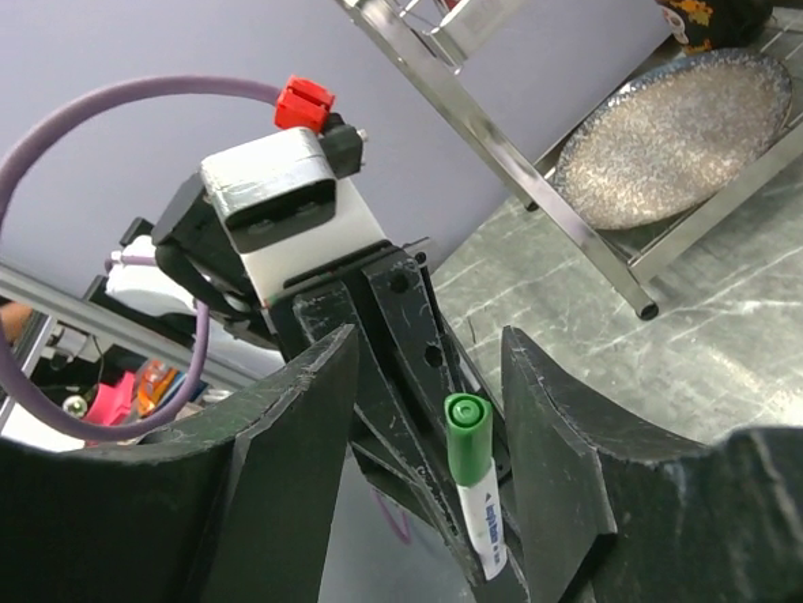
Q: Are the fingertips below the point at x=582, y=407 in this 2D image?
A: no
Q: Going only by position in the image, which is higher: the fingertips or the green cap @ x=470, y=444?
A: the fingertips
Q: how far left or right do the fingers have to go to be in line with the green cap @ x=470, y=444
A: right 12 millimetres
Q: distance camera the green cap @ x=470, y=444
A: about 138 millimetres
